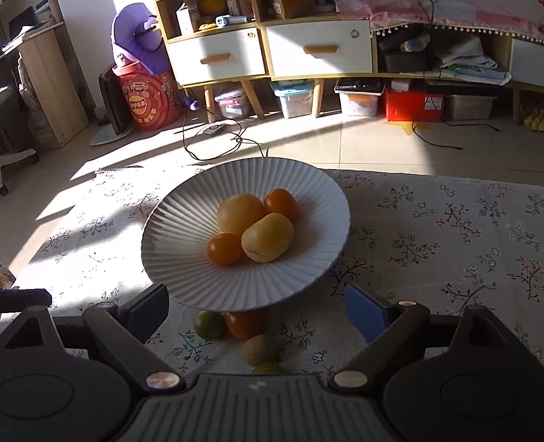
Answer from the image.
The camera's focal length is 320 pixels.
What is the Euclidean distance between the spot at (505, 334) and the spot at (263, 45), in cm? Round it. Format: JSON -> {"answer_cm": 112}
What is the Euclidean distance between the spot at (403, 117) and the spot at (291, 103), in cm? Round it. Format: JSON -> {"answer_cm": 43}
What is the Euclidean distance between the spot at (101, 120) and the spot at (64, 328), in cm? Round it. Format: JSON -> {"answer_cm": 188}
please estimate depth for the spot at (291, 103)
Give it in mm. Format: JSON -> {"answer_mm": 1173}
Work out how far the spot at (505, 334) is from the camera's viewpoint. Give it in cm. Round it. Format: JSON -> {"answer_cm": 7}
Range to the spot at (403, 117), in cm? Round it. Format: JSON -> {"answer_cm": 107}
